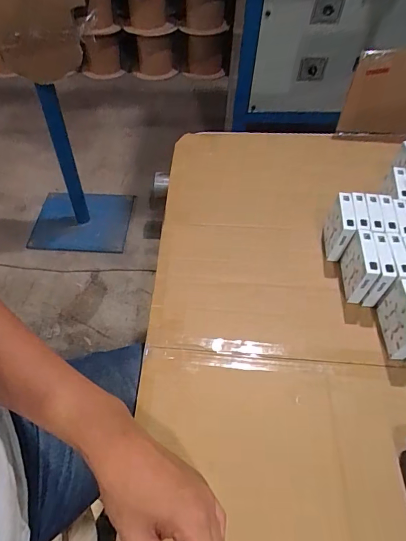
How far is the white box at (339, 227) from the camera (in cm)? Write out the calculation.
Endpoints: (352, 198), (325, 258)
True size: about 11.5 cm
Apparent size = sqrt((352 - 325)^2 + (258 - 198)^2) = 66 px
Focal length: about 370 px
Depth = focal length * true size / apparent size = 370 * 11.5 / 66 = 64.5 cm
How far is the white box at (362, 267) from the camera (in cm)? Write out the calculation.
Endpoints: (355, 233), (363, 297)
True size: about 10.4 cm
Apparent size = sqrt((363 - 355)^2 + (297 - 233)^2) = 64 px
Depth = focal length * true size / apparent size = 370 * 10.4 / 64 = 60.1 cm
